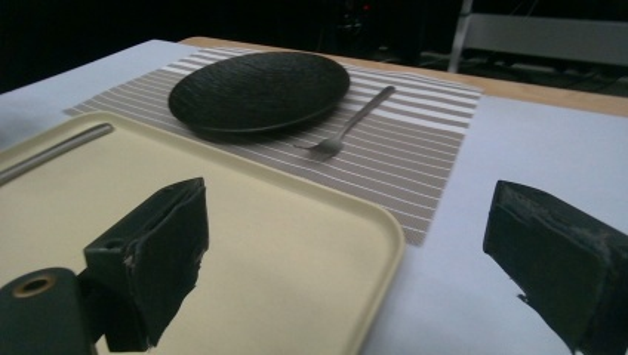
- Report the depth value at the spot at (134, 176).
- 28.6 cm
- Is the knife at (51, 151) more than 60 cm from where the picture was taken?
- Nope
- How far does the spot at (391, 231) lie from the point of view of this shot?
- 21.4 cm
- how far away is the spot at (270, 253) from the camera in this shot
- 21.4 cm
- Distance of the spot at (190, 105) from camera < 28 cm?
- Nope
